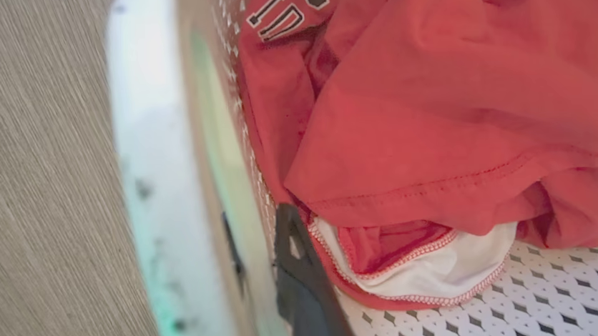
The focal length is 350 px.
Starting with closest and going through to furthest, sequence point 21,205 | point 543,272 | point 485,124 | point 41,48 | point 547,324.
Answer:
point 485,124 → point 547,324 → point 543,272 → point 41,48 → point 21,205

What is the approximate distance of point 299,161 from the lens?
14.8cm

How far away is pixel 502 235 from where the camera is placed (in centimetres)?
18.3

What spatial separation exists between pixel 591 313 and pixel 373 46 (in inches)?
6.38

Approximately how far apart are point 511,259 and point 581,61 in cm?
10.6

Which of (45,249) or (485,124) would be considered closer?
(485,124)

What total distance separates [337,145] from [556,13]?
99 mm

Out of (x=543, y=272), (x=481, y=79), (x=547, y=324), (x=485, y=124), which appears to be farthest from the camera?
(x=543, y=272)

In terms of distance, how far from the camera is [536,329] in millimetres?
164

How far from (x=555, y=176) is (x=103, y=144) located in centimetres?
27.2

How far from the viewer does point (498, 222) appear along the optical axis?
174mm

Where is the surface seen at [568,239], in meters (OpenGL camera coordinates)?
(0.136, -0.036, -0.184)

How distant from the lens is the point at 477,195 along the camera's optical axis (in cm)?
15.4

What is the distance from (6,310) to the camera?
267mm

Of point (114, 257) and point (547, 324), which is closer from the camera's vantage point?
point (547, 324)

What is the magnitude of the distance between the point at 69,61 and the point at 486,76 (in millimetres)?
244

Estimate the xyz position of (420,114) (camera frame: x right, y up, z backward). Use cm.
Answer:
(4.6, 2.1, -13.6)

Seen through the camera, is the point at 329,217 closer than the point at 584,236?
Yes

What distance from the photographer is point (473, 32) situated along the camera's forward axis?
0.390 ft

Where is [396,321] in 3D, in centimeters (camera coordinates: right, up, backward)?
(4.7, -7.4, -17.2)

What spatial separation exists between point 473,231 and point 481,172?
0.031m

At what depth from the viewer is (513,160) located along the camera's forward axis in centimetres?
15.2

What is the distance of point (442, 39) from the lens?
113 millimetres
